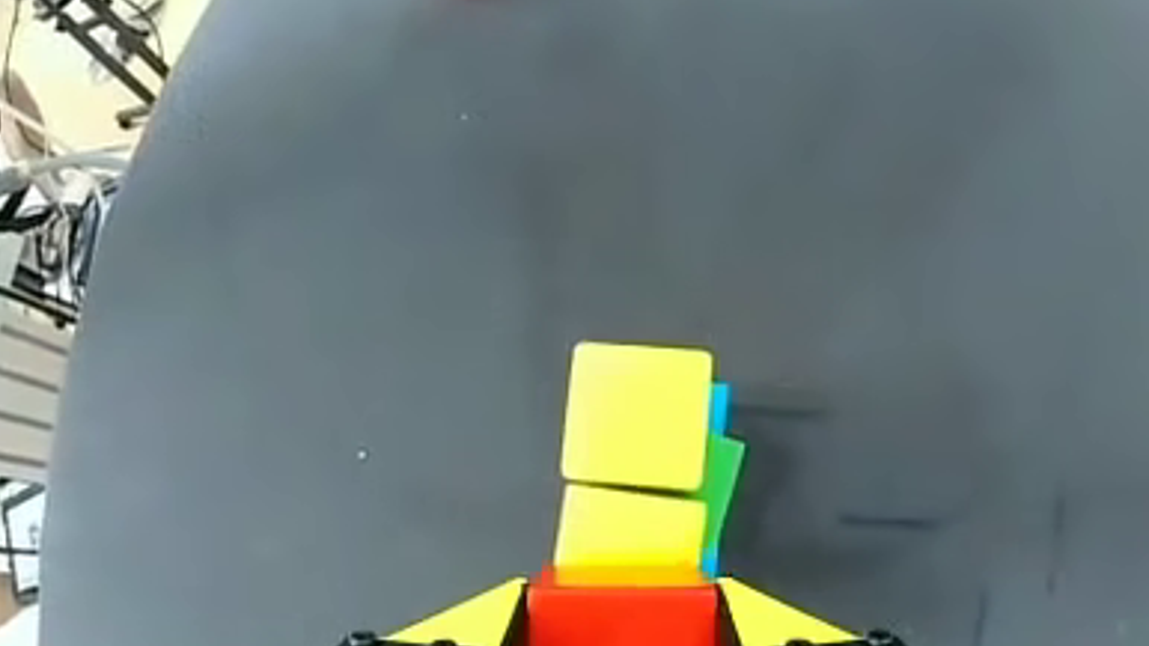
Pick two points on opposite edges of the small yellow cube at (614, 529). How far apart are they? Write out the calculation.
Physical size ≈ 3.0 cm
Edges: (558, 529), (701, 529)
Apparent size = 701 - 558 = 143 px
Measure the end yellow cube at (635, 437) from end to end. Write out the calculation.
Physical size ≈ 3.0 cm
Edges: (631, 487), (643, 347)
Apparent size = √((643 - 631)² + (487 - 347)²) = 141 px
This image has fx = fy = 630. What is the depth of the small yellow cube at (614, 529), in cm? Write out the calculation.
Depth = focal length · physical size / apparent size = 630 · 3.0 / 143 = 13.2 cm
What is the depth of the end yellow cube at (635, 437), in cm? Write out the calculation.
Depth = focal length · physical size / apparent size = 630 · 3.0 / 141 = 13.4 cm
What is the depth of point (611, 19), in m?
0.266
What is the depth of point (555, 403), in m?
0.225
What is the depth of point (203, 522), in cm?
22.1
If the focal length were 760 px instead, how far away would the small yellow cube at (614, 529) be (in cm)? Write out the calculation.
Depth = focal length · physical size / apparent size = 760 · 3.0 / 143 = 15.9 cm
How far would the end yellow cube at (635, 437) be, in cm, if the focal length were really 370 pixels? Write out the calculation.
Depth = focal length · physical size / apparent size = 370 · 3.0 / 141 = 7.9 cm
